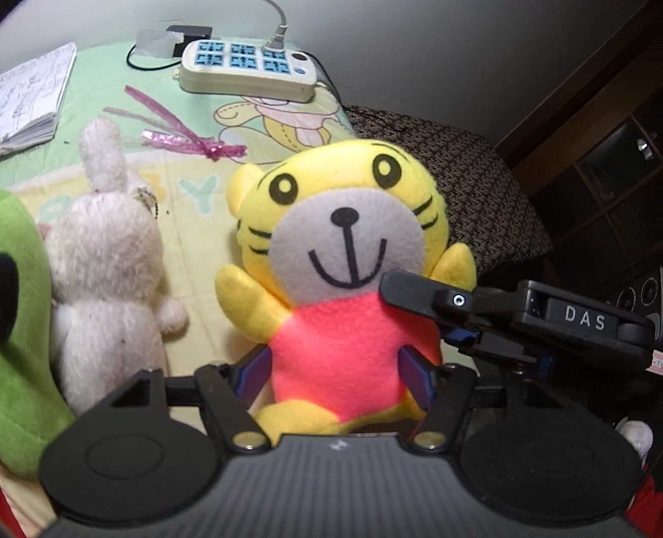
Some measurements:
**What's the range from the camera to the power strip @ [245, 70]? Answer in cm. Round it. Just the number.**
28

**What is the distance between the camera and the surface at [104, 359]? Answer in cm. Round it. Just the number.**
11

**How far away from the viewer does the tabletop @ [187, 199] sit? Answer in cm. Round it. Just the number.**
22

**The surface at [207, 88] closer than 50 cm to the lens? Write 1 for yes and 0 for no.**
1

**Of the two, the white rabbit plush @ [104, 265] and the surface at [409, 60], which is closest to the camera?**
white rabbit plush @ [104, 265]

